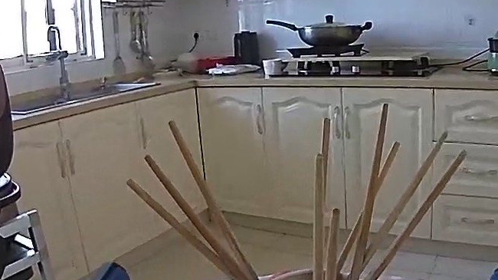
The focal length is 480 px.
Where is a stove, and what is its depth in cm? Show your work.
Location: (355, 60)
Edge pixels: (290, 62), (430, 61)
Size in pixels = √((430 - 290)² + (62 - 61)²) = 140 px
True size ≈ 66.1 cm
Distance from the camera = focal length × true size / size in pixels = 480 × 66.1 / 140 = 226.6 cm
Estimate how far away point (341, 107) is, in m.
2.039
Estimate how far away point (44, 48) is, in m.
2.169
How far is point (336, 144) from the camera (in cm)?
208.7
